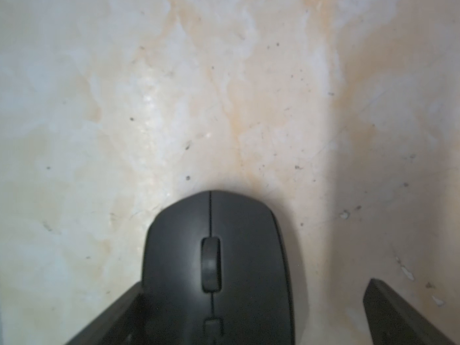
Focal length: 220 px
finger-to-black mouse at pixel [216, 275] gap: 1.1 in.
